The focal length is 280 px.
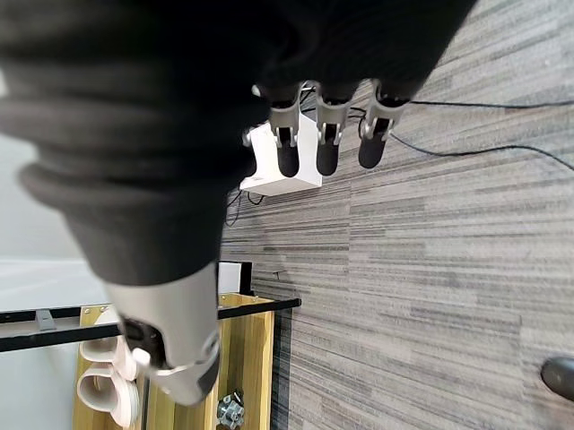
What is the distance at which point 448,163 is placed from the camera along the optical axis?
0.626 m

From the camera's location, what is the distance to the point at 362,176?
2.568ft

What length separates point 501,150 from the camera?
0.557m

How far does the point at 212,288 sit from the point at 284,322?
94.0 centimetres

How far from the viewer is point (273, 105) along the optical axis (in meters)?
0.129

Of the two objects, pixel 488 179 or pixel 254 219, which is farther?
pixel 254 219

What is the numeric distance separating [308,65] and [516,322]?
0.660m

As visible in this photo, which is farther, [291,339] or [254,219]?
[254,219]

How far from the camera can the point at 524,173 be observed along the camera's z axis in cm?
52.9

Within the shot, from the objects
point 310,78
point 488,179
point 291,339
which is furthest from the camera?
point 291,339

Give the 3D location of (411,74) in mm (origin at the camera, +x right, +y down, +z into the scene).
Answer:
(39, -44, 80)

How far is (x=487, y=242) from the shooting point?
0.562 m

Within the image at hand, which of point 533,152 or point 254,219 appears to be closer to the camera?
point 533,152

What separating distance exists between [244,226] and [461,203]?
78.6 centimetres

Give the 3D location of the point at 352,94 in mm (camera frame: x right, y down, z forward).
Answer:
(33, -57, 120)

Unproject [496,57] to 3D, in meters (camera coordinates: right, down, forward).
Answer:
(0.458, -0.353, 0.575)

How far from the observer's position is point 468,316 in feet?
1.876

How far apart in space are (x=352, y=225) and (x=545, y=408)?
0.517 meters

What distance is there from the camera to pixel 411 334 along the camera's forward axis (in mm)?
651

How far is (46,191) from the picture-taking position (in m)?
0.048

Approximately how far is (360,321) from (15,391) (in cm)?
83.8

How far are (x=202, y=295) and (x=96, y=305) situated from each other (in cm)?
82.9

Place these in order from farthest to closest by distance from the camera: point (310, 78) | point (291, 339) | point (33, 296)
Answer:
point (291, 339) → point (33, 296) → point (310, 78)
